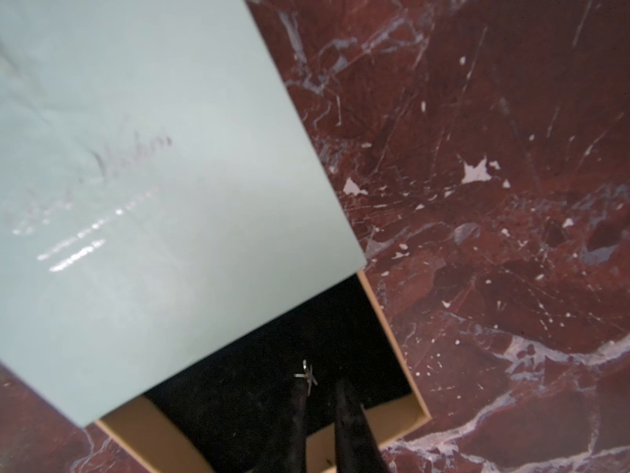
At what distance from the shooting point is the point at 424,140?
0.10 meters

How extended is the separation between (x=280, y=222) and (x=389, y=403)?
0.272 feet

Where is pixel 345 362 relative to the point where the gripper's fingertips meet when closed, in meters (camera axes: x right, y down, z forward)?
(0.009, -0.008, 0.002)

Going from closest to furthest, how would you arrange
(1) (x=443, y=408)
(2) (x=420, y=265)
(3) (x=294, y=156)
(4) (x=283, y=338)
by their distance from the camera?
(3) (x=294, y=156) < (4) (x=283, y=338) < (2) (x=420, y=265) < (1) (x=443, y=408)

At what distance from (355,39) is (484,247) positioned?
92mm

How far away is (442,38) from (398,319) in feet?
0.33

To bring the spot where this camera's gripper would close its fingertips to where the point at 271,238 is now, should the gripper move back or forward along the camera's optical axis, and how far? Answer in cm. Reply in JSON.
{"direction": "back", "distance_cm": 2.9}

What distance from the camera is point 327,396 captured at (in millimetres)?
102

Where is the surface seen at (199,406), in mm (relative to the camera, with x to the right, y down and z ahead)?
(-42, 58, 97)

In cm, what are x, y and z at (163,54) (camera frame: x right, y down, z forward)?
(-3.0, -3.3, 5.3)

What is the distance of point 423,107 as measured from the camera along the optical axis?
0.10m

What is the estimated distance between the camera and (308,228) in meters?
0.07

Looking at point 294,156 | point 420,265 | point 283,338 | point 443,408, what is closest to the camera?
point 294,156

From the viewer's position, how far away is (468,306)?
0.12 metres

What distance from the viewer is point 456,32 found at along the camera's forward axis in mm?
89

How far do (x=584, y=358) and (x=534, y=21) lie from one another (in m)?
0.16

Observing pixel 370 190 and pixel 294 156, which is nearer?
pixel 294 156

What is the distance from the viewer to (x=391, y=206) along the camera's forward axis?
10.4cm

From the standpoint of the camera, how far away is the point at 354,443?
65mm

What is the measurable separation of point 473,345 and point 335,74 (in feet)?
0.42

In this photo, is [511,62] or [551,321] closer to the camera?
[511,62]

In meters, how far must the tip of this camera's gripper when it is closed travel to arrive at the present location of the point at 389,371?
0.03

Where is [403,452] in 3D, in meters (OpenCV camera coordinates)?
(0.049, 0.111, 0.146)

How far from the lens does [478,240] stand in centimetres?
11.3

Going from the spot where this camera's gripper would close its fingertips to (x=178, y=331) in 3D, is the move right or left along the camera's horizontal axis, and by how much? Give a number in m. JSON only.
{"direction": "left", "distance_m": 0.038}

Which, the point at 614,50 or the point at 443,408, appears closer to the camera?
the point at 614,50

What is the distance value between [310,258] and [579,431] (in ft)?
0.70
